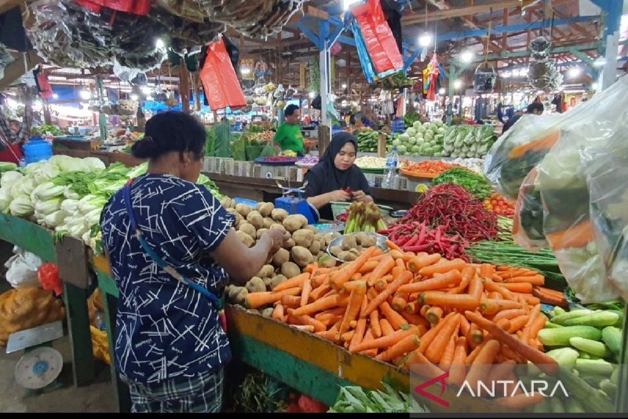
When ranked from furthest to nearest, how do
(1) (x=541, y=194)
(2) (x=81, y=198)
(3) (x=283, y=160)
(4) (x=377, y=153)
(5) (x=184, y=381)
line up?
(4) (x=377, y=153), (3) (x=283, y=160), (2) (x=81, y=198), (5) (x=184, y=381), (1) (x=541, y=194)

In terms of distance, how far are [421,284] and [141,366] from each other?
1.35 m

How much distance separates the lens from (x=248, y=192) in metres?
6.64

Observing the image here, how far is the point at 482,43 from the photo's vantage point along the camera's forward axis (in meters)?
14.1

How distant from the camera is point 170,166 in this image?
1.86 meters

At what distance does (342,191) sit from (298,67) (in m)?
14.8

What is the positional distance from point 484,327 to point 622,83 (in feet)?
3.59

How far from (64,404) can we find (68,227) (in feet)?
5.16

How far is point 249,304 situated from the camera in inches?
88.5

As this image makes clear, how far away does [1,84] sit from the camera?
17.0 feet

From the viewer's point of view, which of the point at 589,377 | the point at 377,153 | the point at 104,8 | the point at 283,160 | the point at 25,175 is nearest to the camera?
the point at 589,377

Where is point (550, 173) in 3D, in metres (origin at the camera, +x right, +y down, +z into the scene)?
(0.48, -0.07, 0.84)

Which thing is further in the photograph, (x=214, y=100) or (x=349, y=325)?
(x=214, y=100)

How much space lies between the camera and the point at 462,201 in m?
3.17

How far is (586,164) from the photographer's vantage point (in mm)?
794

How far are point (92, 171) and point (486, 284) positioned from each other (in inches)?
172

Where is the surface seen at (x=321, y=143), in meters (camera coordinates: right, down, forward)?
(0.14, -1.18, 7.36)

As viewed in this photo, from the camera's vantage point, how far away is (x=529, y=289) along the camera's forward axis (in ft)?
7.07

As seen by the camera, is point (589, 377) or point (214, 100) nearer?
point (589, 377)

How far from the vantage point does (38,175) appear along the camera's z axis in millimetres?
4309

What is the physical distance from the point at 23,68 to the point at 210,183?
299 centimetres

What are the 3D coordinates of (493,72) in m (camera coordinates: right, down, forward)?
(3.55, -2.72, 8.12)

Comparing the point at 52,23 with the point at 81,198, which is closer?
the point at 52,23
